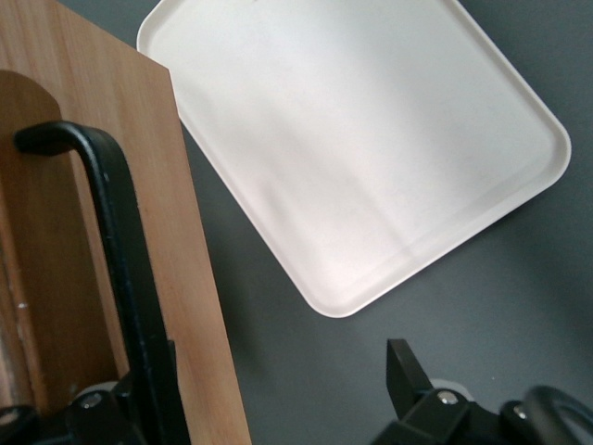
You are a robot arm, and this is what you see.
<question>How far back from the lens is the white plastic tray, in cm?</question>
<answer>Around 34.0cm</answer>
